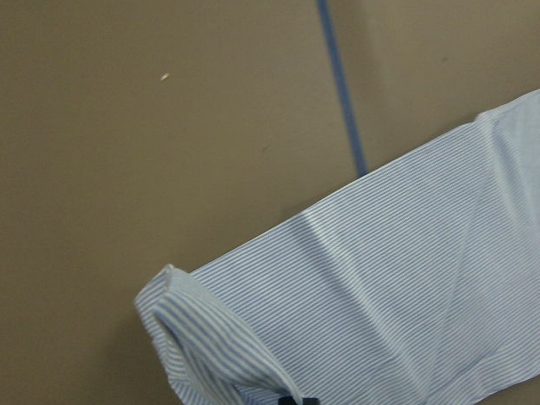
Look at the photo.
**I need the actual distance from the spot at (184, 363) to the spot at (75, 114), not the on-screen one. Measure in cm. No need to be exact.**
Around 19 cm, point to point.

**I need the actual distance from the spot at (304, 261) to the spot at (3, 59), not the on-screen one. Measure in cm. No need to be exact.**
Around 26 cm, point to point.

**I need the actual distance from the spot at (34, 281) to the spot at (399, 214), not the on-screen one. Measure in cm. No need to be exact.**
Around 27 cm, point to point.

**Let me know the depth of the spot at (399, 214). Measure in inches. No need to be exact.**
13 in from the camera.

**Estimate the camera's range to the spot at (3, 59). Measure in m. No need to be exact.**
Its depth is about 0.29 m.

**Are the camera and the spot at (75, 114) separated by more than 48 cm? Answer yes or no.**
no

